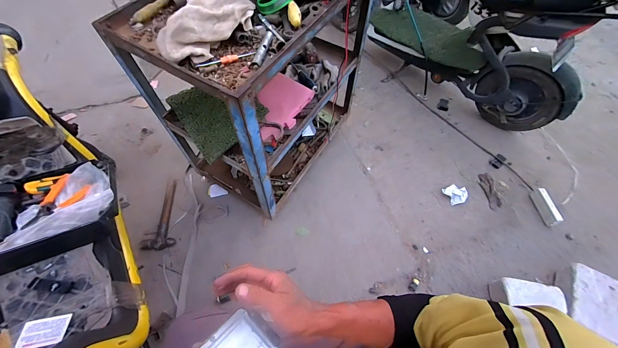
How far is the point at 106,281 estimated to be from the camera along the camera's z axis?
0.601 m

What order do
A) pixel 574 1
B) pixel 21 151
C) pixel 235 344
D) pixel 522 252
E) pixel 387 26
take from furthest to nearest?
pixel 387 26 → pixel 522 252 → pixel 574 1 → pixel 21 151 → pixel 235 344

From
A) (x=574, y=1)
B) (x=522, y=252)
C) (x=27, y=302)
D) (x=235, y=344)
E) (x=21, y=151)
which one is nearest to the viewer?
(x=235, y=344)

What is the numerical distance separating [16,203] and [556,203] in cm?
187.8

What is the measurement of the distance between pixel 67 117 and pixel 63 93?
135 millimetres

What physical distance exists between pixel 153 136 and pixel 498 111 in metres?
1.694

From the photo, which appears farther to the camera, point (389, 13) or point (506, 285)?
point (389, 13)

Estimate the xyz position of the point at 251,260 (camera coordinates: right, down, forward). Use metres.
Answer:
(-0.215, 0.324, 0.985)

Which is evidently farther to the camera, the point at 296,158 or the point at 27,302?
the point at 296,158

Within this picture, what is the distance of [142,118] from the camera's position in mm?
1305

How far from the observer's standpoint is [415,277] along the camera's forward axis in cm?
98.4

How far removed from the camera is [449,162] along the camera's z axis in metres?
1.259

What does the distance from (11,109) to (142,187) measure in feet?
1.706

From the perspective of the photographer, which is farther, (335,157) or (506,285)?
(335,157)

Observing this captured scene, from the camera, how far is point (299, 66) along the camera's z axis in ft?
3.029

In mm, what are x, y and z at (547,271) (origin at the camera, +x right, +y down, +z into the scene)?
(908, 369, 996)

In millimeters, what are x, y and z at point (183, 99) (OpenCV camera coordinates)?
(-397, -236, 828)

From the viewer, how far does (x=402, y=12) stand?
1.394 metres

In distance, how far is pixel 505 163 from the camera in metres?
1.268

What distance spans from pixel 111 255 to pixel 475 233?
1.264 m

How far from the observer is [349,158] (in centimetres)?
123.0

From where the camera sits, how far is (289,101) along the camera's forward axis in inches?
32.53

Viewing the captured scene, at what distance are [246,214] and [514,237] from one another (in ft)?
3.613
